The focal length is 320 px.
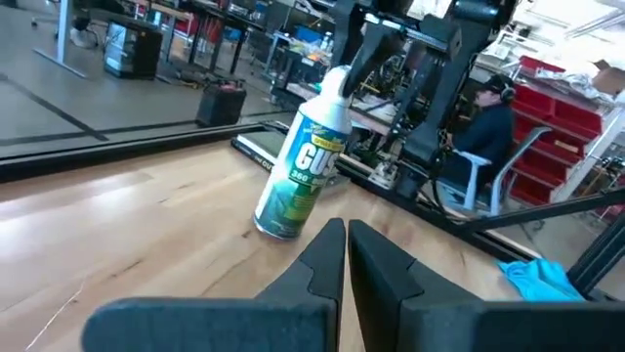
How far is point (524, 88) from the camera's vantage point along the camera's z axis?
331.7cm

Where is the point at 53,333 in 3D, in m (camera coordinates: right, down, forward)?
(-0.180, 0.107, 0.216)

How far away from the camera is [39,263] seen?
25.8cm

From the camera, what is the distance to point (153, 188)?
41.1 cm

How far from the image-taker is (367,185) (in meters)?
0.709

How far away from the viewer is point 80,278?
26.1 cm

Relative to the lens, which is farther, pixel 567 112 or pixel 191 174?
pixel 567 112

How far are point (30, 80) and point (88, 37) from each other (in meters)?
1.252

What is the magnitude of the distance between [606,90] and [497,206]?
7.372 ft

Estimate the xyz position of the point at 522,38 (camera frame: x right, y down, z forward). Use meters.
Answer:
(2.626, -1.763, 3.940)

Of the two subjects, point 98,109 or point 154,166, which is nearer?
point 154,166

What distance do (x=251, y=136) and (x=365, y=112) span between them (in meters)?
1.688

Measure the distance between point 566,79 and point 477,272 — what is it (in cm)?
379.2

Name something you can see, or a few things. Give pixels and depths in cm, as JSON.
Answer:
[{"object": "seated person", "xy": [486, 127], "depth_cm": 218.3}]

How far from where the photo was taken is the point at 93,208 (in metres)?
0.337

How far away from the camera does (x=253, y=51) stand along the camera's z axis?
467.1cm

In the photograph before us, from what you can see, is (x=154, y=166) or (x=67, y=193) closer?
(x=67, y=193)

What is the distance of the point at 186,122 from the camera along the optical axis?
2.932 metres
